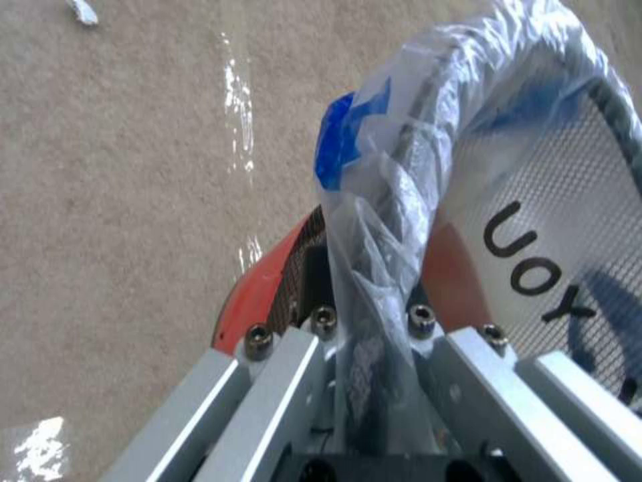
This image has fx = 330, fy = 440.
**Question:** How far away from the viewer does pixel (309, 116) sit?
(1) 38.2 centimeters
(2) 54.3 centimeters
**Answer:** 2

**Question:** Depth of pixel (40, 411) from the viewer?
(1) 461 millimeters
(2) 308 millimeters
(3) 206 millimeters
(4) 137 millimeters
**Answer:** 2

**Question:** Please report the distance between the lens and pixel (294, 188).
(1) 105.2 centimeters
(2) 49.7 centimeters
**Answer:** 2

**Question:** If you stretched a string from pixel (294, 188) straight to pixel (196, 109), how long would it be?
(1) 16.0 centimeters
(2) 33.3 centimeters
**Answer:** 1

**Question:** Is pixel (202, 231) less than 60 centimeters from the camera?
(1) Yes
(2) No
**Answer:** 1

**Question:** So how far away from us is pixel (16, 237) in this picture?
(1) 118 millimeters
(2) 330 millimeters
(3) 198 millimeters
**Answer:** 2

